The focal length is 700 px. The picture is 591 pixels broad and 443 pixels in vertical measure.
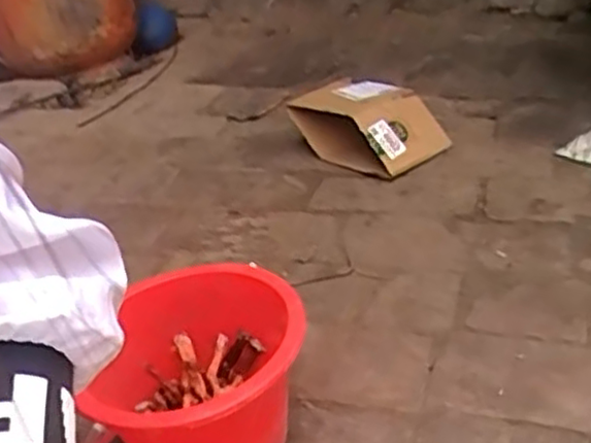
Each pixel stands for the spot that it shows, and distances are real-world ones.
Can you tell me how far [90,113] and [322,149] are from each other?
55.8 centimetres

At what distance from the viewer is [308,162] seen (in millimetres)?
1067

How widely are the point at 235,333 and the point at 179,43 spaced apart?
1.21 meters

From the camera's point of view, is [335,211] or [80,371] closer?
[80,371]

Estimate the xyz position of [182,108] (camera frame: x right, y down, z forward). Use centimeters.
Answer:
(-22.1, -22.0, 137.9)

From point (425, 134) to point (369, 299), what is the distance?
0.34 metres

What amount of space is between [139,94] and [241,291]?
0.94m

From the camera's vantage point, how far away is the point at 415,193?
0.96m

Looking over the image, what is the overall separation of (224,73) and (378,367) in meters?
0.96

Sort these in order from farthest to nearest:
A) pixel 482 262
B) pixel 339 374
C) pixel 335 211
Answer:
1. pixel 335 211
2. pixel 482 262
3. pixel 339 374

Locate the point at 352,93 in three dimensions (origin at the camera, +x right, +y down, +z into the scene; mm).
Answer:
(87, -198, 1079)

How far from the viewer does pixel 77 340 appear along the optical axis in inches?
11.18

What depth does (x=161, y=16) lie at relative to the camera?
1.71 m

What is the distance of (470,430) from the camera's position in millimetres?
591

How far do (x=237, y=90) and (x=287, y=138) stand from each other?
277 millimetres

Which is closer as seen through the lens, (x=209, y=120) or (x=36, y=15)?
(x=209, y=120)

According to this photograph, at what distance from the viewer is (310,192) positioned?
3.294 feet

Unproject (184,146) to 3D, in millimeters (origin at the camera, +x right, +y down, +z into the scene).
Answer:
(-187, -126, 1192)

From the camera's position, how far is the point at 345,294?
30.65 inches

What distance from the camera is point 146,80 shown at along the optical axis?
1.50 metres

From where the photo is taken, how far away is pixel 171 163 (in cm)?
114.1

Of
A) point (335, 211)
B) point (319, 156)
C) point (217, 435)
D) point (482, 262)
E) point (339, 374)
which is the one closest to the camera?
point (217, 435)
